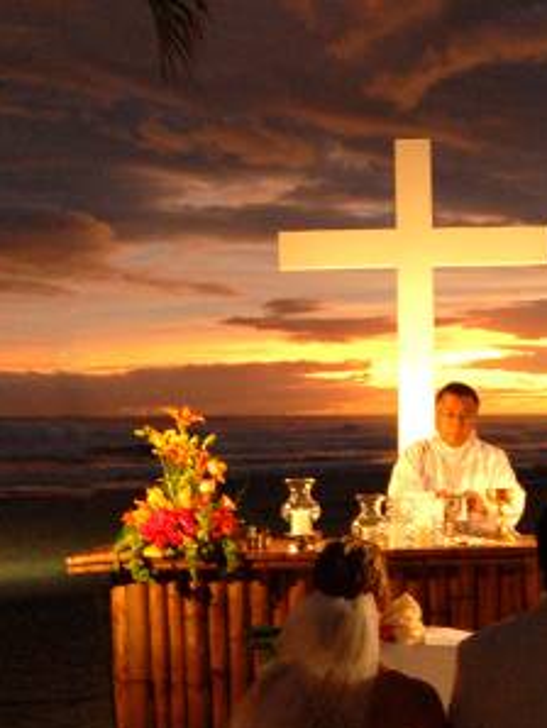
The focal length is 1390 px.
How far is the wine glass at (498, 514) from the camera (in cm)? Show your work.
Endpoints: (496, 488), (503, 540)
Actual span ≈ 28.9 cm
Span in pixels = sqrt((503 - 496)^2 + (540 - 488)^2) = 52 px
Depth = focal length * actual span / span in pixels = 1390 * 28.9 / 52 = 772.5 cm
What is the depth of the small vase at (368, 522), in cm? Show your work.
Endpoints: (373, 492), (369, 542)
Actual span ≈ 25.7 cm
Span in pixels = sqrt((373 - 369)^2 + (542 - 492)^2) = 50 px
Depth = focal length * actual span / span in pixels = 1390 * 25.7 / 50 = 714.5 cm
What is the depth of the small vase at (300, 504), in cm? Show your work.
Endpoints: (300, 477), (300, 539)
Actual span ≈ 32.9 cm
Span in pixels = 539 - 477 = 62 px
Depth = focal length * actual span / span in pixels = 1390 * 32.9 / 62 = 737.6 cm
